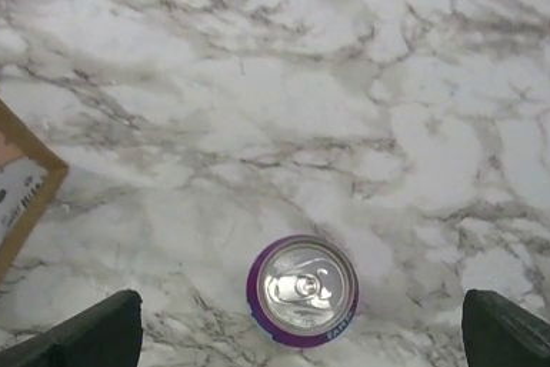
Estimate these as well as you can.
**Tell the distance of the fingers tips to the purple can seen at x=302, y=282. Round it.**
0.17 m

